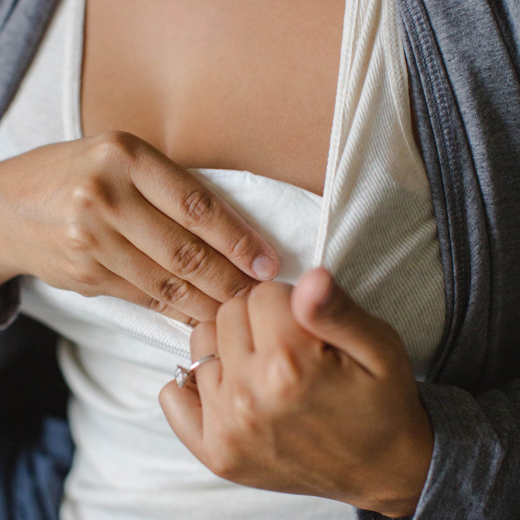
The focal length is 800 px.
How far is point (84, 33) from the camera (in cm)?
42.8
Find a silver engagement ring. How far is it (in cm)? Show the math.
Position in the image: (191, 370)
Endpoints: (176, 379), (217, 354)
Size in the image = sqrt((217 - 176)^2 + (379 - 354)^2) = 48 px
True size: about 2.0 cm
Distance from the camera = focal length * true size / size in the image = 800 * 2.0 / 48 = 33.3 cm
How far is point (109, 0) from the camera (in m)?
0.423
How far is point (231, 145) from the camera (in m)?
0.369
